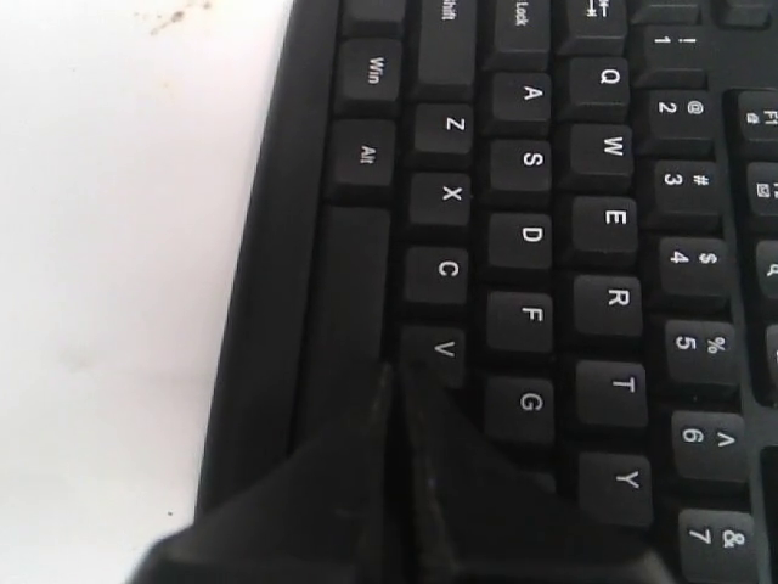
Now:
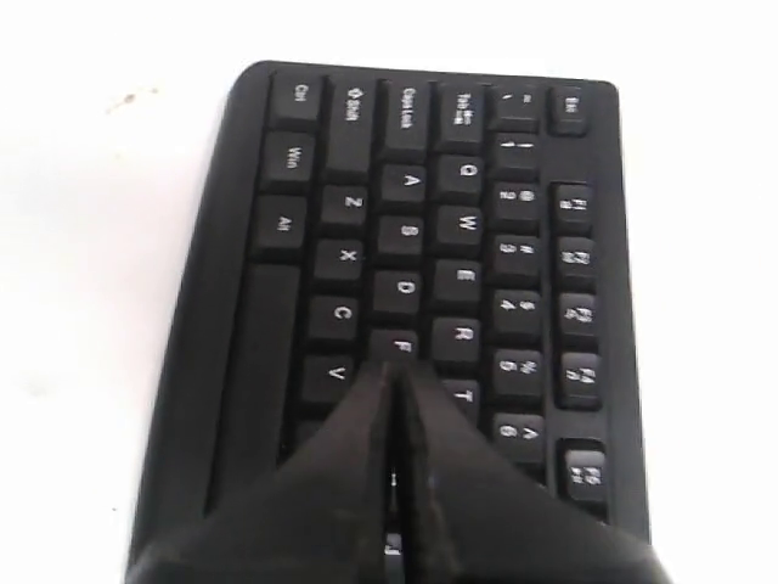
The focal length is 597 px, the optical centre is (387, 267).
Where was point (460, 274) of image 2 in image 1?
[607, 216]
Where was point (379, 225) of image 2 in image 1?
[491, 153]
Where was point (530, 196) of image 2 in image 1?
[700, 108]
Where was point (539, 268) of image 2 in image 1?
[719, 206]
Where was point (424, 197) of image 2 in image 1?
[550, 114]
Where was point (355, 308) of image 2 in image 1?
[465, 262]
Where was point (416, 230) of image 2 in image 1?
[540, 158]
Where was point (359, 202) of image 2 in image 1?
[462, 124]
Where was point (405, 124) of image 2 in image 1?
[520, 20]
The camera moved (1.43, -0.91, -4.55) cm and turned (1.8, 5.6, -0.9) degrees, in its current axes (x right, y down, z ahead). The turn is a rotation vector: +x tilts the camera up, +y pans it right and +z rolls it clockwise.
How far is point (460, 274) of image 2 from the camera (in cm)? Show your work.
Match in image 1: (607, 216)
Lens distortion: small
Corrected for the turn = (607, 216) rotated by (-1.8, -5.6, 0.9) degrees = (543, 239)
Disparity in x = 543 − 460 = 83 px
Pixels from centre = 543 − 387 = 156 px
Depth = (focal length × move right − pixels from centre × move ahead) / disparity = (597 × 1.43 − 156 × (-4.55)) / 83 = (853.71 − (-709.8)) / 83 = 1563.51 / 83 = 18.8 cm
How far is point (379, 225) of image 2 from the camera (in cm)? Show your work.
Match in image 1: (491, 153)
Lens distortion: small
Corrected for the turn = (491, 153) rotated by (-1.8, -5.6, 0.9) degrees = (433, 175)
Disparity in x = 433 − 379 = 54 px
Pixels from centre = 433 − 387 = 46 px
Depth = (focal length × move right − pixels from centre × move ahead) / disparity = (597 × 1.43 − 46 × (-4.55)) / 54 = (853.71 − (-209.3)) / 54 = 1063.01 / 54 = 19.7 cm
